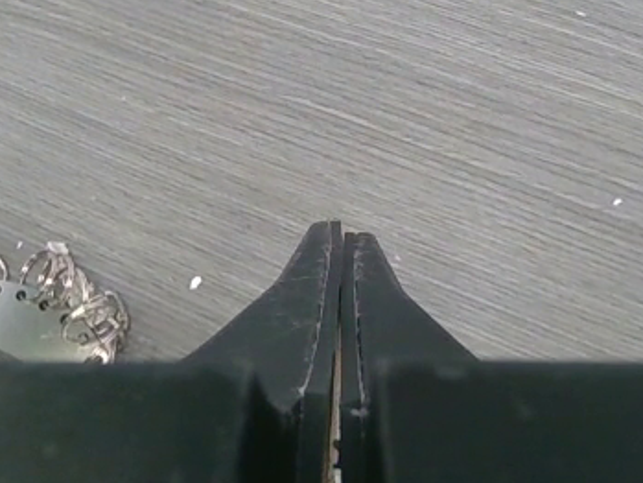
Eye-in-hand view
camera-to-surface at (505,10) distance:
316 mm
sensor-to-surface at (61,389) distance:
35 mm
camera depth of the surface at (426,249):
288 mm
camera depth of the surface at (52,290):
303 mm
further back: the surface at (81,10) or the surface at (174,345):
the surface at (81,10)
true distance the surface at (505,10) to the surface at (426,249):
119 mm
